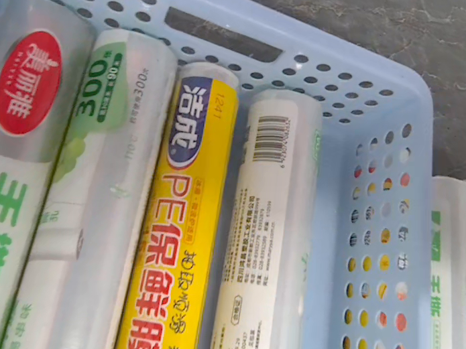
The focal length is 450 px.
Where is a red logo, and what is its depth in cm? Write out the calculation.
Location: (34, 65)
Edges: (10, 133), (47, 32)
Size in pixels = sqrt((47 - 10)^2 + (133 - 32)^2) = 108 px
Real size: about 5.1 cm
Depth = focal length * real size / size in pixels = 450 * 5.1 / 108 = 21.2 cm
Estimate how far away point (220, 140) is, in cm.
25.8
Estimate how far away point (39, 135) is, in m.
0.22
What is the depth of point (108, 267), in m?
0.21
